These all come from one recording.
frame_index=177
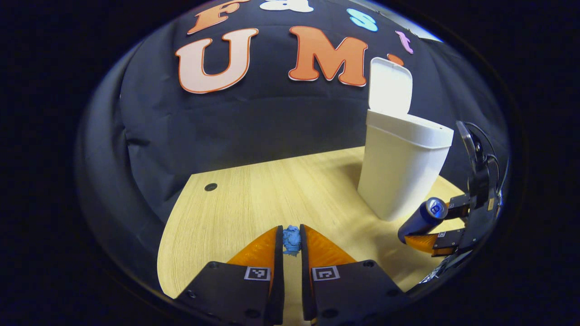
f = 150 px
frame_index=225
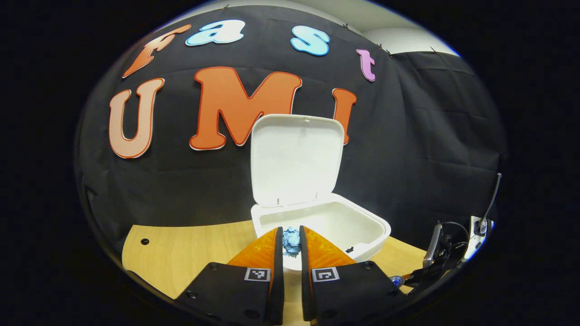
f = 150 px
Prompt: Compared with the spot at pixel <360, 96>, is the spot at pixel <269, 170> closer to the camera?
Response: Yes

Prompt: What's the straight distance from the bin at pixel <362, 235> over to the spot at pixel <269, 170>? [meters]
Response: Roughly 0.239 metres

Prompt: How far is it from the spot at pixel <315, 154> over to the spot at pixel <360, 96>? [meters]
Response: Roughly 0.532 metres

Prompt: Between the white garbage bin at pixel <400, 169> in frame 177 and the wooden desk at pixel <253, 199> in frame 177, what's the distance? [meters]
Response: Roughly 0.428 metres

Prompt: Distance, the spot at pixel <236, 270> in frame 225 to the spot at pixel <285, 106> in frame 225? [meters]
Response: Roughly 0.508 metres

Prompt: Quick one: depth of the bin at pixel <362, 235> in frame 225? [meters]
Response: Roughly 0.235 metres

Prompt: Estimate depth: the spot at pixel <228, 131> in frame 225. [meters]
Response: Roughly 0.423 metres

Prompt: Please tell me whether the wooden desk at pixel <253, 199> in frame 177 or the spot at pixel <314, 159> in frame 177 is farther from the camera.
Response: The spot at pixel <314, 159> in frame 177

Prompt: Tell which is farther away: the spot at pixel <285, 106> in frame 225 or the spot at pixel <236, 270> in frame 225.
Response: The spot at pixel <285, 106> in frame 225

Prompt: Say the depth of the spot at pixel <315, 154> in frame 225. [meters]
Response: Roughly 0.282 metres

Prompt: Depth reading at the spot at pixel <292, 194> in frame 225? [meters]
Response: Roughly 0.300 metres

